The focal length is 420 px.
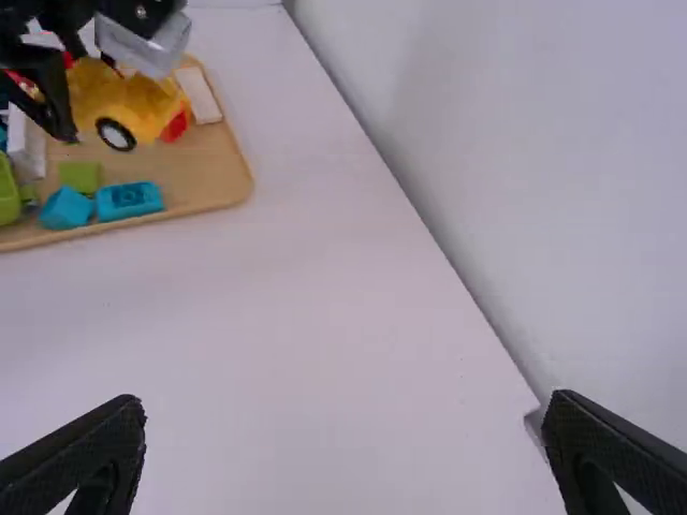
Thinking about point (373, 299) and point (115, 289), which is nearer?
point (115, 289)

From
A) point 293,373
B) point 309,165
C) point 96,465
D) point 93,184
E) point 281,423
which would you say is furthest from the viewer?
point 309,165

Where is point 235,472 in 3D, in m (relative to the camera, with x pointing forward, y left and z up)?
(0.326, 0.085, -0.164)

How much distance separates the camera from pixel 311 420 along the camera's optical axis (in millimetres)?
360

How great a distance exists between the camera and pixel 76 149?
0.456 m

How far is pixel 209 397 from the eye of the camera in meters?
0.352

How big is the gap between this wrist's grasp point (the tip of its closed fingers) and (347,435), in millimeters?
288

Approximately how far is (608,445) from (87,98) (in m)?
0.352

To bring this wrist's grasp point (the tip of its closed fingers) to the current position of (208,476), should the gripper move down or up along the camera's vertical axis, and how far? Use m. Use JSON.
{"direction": "down", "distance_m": 0.130}

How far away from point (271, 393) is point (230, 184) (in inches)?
9.48

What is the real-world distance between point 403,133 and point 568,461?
0.510m

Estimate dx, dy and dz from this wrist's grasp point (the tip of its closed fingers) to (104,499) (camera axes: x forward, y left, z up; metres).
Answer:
(-0.013, 0.048, -0.012)

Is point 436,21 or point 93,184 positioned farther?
point 436,21

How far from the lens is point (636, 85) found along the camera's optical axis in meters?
0.299

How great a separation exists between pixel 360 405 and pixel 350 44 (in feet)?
1.640

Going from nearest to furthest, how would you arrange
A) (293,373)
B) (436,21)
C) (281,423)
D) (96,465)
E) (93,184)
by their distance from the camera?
(96,465)
(281,423)
(293,373)
(93,184)
(436,21)

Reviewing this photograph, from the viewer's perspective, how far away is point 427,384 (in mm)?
402

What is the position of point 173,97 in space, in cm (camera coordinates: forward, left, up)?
(32.0, 13.1, 12.7)

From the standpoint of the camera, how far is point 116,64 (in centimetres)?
29.3

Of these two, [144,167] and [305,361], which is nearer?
[305,361]

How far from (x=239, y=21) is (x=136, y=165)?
346mm

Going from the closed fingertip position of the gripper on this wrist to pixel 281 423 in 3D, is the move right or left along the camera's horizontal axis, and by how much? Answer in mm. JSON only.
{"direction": "left", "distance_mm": 54}

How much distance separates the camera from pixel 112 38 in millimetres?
253

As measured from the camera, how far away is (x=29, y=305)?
36.0cm

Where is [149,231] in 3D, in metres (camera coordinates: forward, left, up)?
(0.425, 0.198, 0.032)

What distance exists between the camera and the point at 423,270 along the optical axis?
1.561 feet

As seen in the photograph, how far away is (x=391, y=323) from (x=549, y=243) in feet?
0.555
